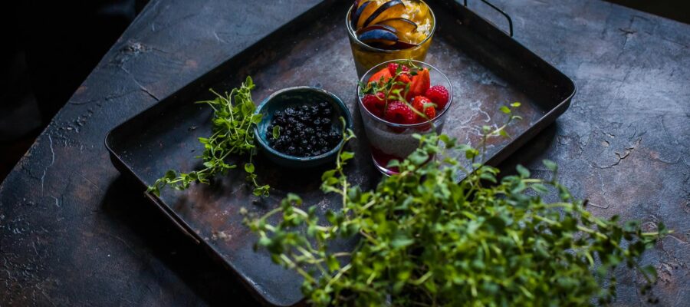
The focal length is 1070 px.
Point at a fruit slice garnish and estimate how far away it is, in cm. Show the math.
Position in the image: (400, 24)
Edge pixels: (377, 23), (416, 28)
Apparent span = √((416 − 377)² + (28 − 23)²) = 39 px
Physical span ≈ 3.6 cm
Distance from the camera = focal length × physical span / apparent span = 1070 × 3.6 / 39 = 98.8 cm
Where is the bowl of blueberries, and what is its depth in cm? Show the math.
Position in the image: (301, 127)
Edge pixels: (254, 133), (351, 119)
Apparent span = √((351 − 254)² + (133 − 119)²) = 98 px
Physical span ≈ 8.8 cm
Distance from the camera = focal length × physical span / apparent span = 1070 × 8.8 / 98 = 96.1 cm
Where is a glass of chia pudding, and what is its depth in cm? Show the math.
Position in the image: (402, 107)
Edge pixels: (374, 163), (423, 63)
Apparent span = √((423 − 374)² + (163 − 63)²) = 111 px
Physical span ≈ 9.6 cm
Distance from the camera = focal length × physical span / apparent span = 1070 × 9.6 / 111 = 92.5 cm
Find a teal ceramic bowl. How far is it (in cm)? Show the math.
Position in the image: (294, 101)
Edge pixels: (256, 140), (344, 104)
Apparent span = √((344 − 256)² + (140 − 104)²) = 95 px
Physical span ≈ 8.8 cm
Distance from the camera = focal length × physical span / apparent span = 1070 × 8.8 / 95 = 99.1 cm
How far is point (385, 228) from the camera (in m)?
0.737
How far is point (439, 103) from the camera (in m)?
0.926
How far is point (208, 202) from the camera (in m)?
0.942
